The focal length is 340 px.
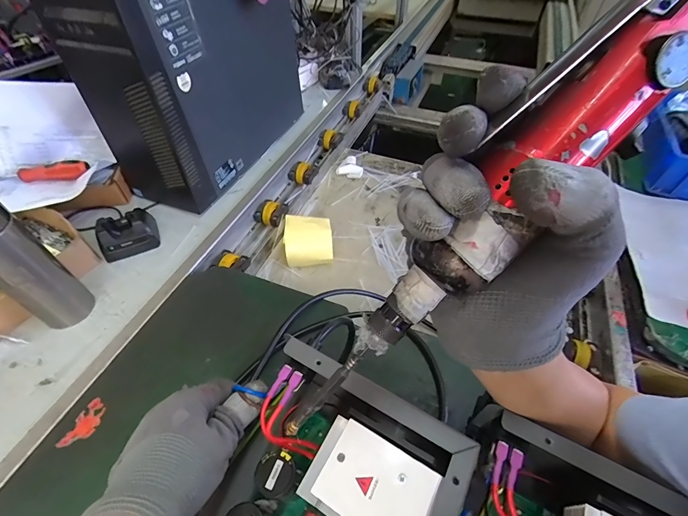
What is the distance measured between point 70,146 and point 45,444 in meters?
0.539

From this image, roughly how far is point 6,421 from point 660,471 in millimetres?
631

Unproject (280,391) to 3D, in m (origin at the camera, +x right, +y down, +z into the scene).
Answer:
(-0.050, 0.106, 0.269)

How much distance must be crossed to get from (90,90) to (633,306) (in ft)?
2.882

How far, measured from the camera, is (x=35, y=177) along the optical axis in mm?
608

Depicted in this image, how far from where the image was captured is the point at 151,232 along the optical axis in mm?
573

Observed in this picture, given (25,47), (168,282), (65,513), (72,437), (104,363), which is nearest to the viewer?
(65,513)

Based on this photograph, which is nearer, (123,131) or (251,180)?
(123,131)

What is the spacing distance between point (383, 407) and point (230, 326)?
29.7 cm

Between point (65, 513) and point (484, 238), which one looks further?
point (65, 513)

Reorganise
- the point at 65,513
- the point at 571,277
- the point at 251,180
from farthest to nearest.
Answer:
the point at 251,180 > the point at 65,513 > the point at 571,277

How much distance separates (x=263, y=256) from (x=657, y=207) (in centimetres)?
73.4

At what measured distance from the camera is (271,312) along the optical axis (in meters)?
0.489

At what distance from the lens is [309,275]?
63.8 cm

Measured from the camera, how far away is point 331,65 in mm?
949

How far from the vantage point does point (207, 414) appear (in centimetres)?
23.5

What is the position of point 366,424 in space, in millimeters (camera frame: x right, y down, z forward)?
(16, 119, 242)

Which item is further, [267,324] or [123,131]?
[123,131]

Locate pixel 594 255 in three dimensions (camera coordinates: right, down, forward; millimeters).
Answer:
(95, -1, 129)

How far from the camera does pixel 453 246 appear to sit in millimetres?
142

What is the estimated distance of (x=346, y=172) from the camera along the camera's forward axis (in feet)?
2.705

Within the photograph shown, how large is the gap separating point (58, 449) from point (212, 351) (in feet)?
0.588

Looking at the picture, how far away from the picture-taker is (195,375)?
42.4cm
